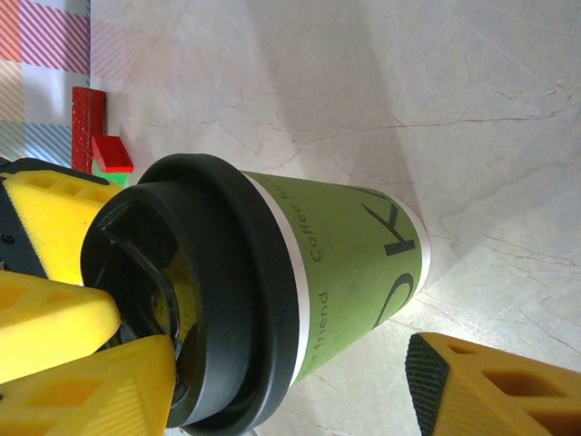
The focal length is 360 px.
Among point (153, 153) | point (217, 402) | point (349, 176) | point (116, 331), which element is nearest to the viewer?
point (217, 402)

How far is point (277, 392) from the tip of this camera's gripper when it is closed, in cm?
1.0

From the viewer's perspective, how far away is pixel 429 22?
0.159 metres

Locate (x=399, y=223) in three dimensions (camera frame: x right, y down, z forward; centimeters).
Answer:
(4.8, 0.2, 15.0)

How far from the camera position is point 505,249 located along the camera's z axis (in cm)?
14.5

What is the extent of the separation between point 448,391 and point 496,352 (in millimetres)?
14

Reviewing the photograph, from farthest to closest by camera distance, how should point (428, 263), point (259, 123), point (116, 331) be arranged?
point (259, 123) → point (428, 263) → point (116, 331)

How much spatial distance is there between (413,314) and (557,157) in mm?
92

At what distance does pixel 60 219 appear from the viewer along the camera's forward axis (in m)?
0.149

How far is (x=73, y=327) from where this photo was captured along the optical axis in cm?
10.2

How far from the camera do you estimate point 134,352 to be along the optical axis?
7.9 centimetres

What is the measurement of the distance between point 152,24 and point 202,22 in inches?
4.03

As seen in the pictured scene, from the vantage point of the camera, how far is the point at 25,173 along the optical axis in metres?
0.149

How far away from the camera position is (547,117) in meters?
0.131

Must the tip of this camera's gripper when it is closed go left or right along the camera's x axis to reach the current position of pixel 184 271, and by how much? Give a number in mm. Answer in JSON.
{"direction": "left", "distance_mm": 27}

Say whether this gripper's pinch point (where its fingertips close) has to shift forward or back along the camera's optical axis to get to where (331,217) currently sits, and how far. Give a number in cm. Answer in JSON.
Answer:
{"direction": "forward", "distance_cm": 2.1}

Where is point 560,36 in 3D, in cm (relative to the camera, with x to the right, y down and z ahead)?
(9.8, -6.5, 12.6)

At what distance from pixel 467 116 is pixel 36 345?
0.570 ft

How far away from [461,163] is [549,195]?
0.035 metres

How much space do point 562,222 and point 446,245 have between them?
4.4cm

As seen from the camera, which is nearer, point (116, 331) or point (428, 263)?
point (116, 331)

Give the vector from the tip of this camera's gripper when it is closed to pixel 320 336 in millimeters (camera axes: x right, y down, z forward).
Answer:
(8, -3, 6)

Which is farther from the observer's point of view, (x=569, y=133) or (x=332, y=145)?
(x=332, y=145)

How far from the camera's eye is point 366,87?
186 millimetres

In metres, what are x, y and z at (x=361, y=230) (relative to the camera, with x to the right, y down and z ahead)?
(0.026, 0.004, 0.123)

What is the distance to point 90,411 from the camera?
0.190ft

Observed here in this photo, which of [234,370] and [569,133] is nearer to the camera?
[234,370]
